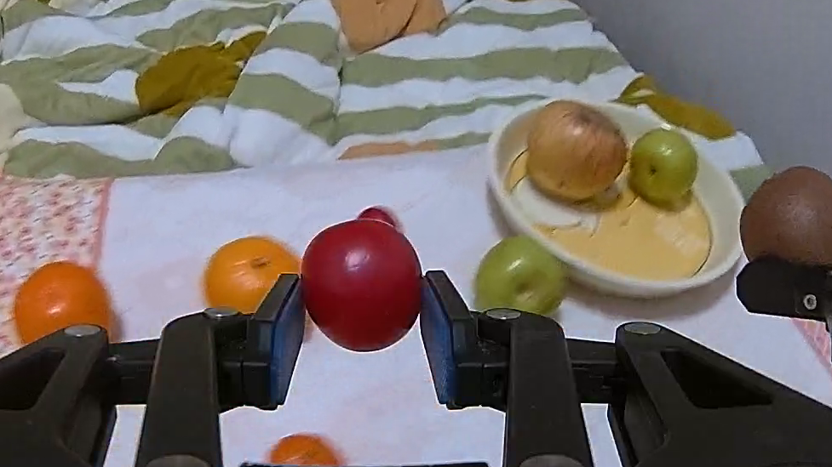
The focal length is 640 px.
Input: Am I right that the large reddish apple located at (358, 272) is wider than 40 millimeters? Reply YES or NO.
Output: NO
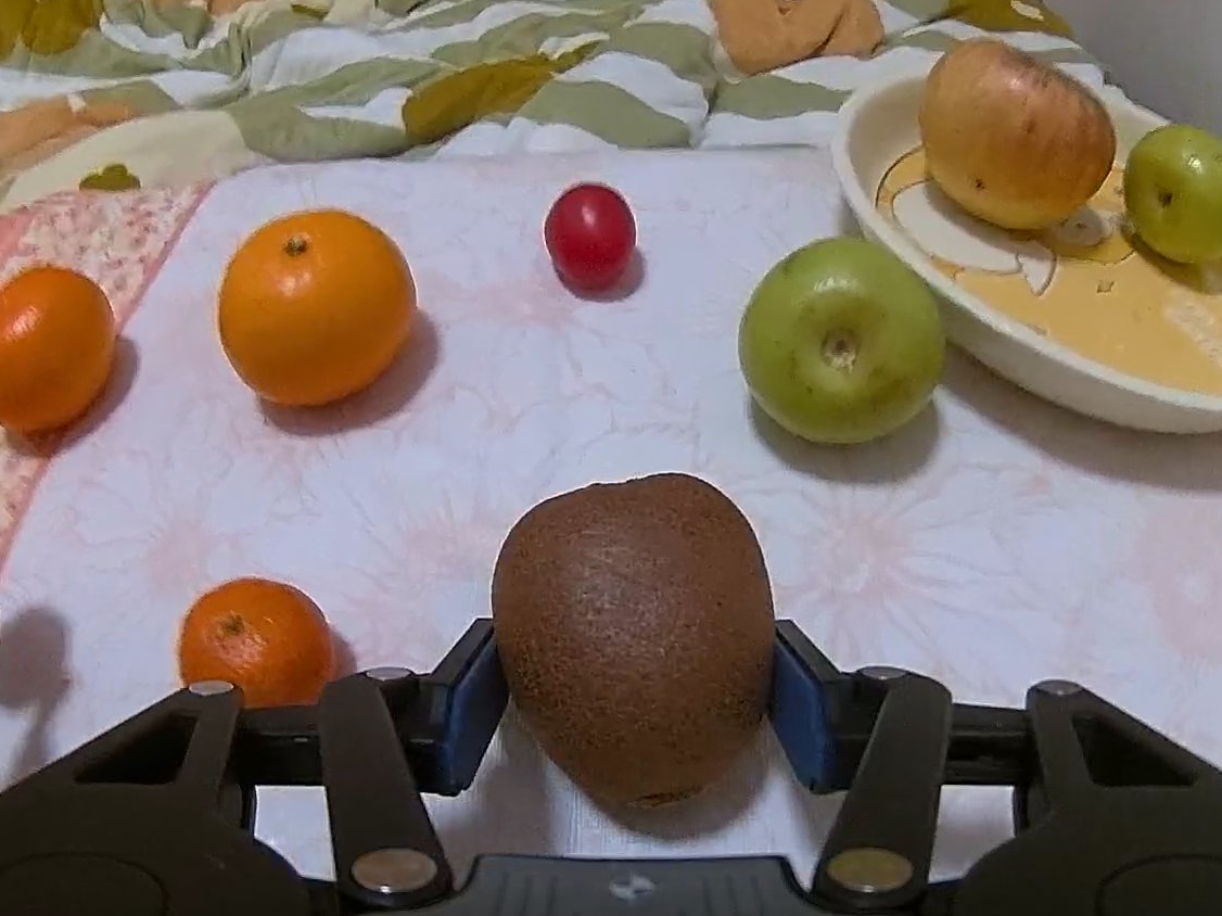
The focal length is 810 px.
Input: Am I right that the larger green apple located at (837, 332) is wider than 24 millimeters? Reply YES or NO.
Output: YES
